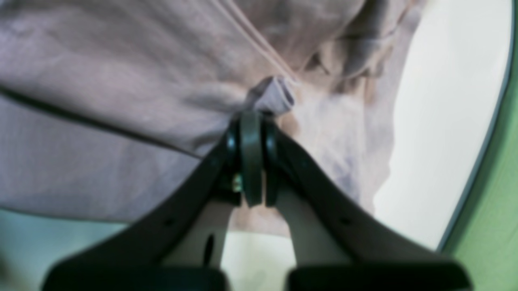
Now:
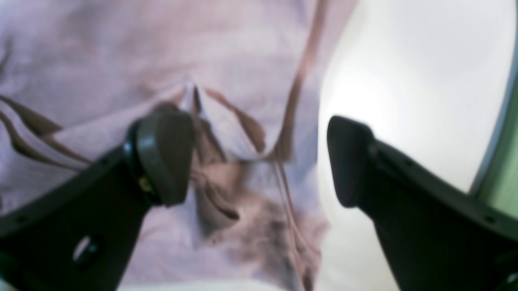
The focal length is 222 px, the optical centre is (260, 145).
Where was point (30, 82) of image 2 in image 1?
out of view
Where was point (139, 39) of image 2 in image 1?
out of view
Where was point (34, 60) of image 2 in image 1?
out of view
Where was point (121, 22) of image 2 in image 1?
out of view
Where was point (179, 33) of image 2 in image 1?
out of view
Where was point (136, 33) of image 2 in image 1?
out of view
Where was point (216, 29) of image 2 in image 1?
out of view
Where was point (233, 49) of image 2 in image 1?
out of view
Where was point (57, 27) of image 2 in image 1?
out of view
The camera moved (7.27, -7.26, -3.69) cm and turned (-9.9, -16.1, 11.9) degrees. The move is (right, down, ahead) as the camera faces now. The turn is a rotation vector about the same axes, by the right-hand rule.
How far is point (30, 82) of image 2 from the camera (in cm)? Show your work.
In image 1: out of view, so can't triangulate
Estimated depth ≈ 9.2 cm
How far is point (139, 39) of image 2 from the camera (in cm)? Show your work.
In image 1: out of view, so can't triangulate
Estimated depth ≈ 9.1 cm
